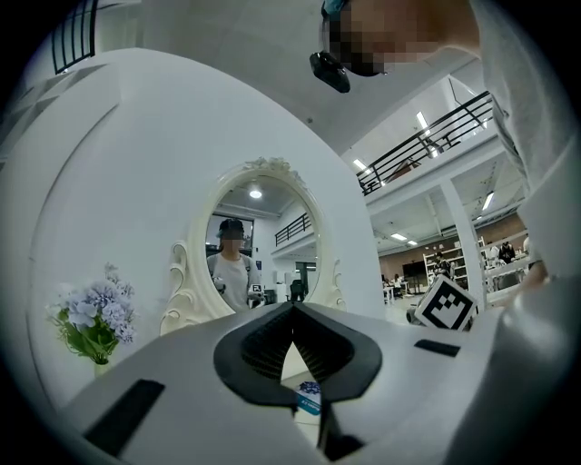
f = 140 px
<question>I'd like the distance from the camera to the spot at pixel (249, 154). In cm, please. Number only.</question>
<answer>48.8</answer>
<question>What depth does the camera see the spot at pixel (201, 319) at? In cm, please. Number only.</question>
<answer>28.8</answer>
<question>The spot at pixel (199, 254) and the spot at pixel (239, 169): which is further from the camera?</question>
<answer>spot at pixel (239, 169)</answer>
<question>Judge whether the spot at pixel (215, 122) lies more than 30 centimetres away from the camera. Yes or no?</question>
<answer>yes</answer>
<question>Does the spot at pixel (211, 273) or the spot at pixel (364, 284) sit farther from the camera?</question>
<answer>spot at pixel (364, 284)</answer>
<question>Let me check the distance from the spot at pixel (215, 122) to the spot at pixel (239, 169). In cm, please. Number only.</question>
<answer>27.7</answer>
